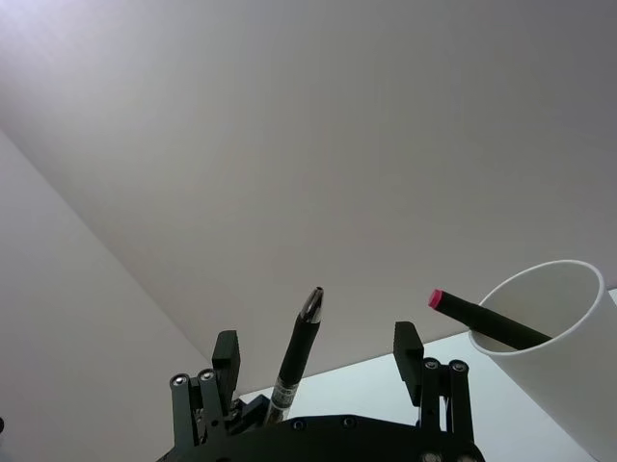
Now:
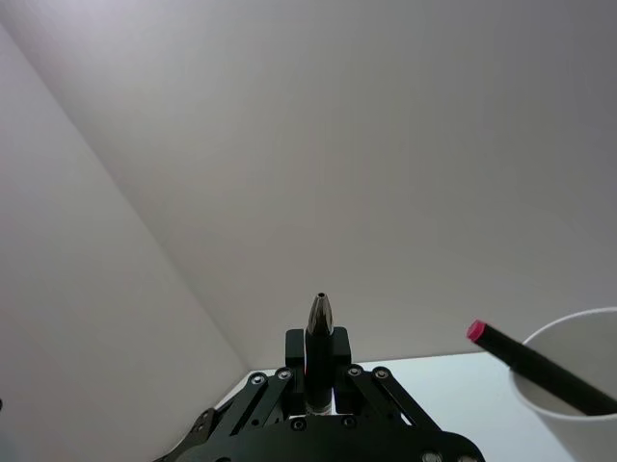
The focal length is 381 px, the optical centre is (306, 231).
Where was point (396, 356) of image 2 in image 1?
[378, 353]
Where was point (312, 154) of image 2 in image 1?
[276, 170]
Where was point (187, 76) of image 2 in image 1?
[149, 111]
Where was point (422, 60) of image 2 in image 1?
[362, 75]
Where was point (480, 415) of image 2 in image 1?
hidden
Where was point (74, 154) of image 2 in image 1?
[40, 199]
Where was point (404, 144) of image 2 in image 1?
[357, 151]
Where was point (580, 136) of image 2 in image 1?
[503, 126]
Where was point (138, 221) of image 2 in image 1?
[111, 259]
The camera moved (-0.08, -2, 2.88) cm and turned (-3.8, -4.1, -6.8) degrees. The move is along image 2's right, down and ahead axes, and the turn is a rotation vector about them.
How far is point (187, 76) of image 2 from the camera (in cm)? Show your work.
In image 1: (149, 111)
Lens distortion: small
Without the rotation = (149, 111) rotated by (3.8, 4.1, 6.8) degrees = (193, 70)
Shift in x = 193 - 187 = 6 px, too small to triangulate
Depth ≈ 53.7 cm
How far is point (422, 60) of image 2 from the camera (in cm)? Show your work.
In image 1: (362, 75)
Lens distortion: small
Without the rotation = (362, 75) rotated by (3.8, 4.1, 6.8) degrees = (413, 52)
Shift in x = 413 - 422 = -9 px, too small to triangulate
Depth ≈ 34.5 cm
